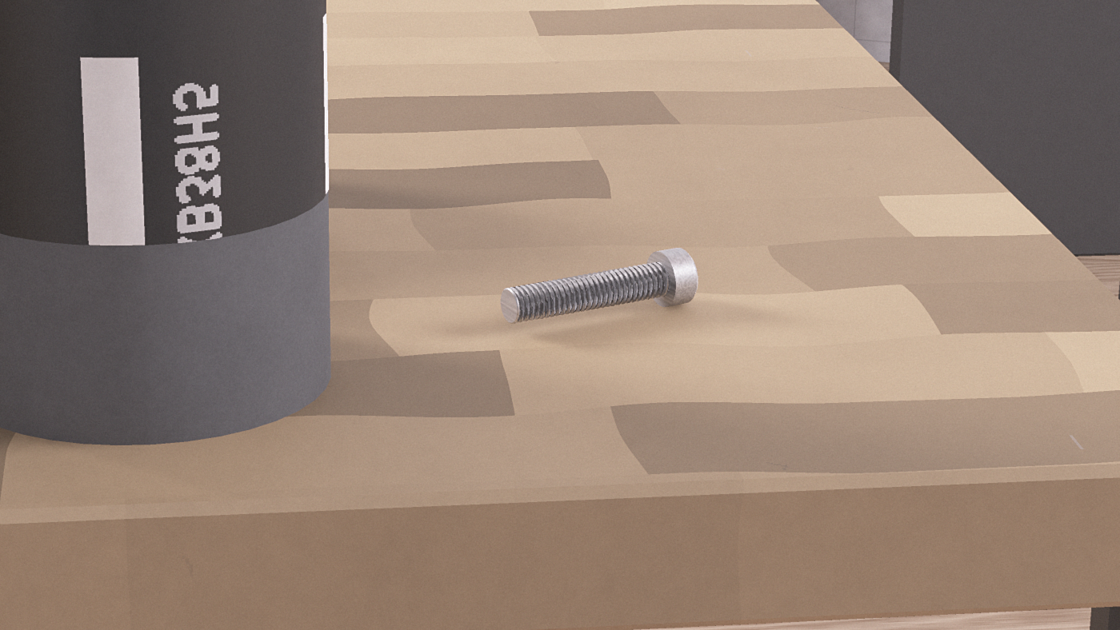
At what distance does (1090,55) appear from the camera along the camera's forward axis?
9.390 feet

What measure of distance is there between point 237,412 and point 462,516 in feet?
0.177

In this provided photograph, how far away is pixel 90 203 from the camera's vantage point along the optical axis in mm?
506

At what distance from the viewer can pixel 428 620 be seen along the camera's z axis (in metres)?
0.510

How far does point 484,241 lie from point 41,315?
0.504 feet

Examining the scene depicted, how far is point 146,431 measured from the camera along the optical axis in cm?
52.2

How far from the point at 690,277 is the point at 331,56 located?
0.245 meters

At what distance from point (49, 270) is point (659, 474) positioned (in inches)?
4.74

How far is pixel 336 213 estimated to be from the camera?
66.5 centimetres

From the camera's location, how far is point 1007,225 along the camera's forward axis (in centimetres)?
66.4

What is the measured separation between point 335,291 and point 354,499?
116 mm

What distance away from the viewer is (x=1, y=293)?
0.519 meters

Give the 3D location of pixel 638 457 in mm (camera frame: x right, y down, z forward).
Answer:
(15, 27, 520)

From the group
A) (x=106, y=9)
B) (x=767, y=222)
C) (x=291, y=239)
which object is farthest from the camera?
(x=767, y=222)

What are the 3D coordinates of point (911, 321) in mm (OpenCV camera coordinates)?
(77, 1, 596)

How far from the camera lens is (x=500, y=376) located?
1.838ft

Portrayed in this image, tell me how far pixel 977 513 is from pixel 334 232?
0.196 meters

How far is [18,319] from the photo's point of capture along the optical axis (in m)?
0.519

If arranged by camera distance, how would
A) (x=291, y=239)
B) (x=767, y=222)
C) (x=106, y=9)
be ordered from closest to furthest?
(x=106, y=9)
(x=291, y=239)
(x=767, y=222)

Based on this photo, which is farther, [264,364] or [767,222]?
[767,222]

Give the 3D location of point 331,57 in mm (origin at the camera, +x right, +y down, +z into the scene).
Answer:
(-68, -76, 811)

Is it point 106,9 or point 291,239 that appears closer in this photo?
point 106,9
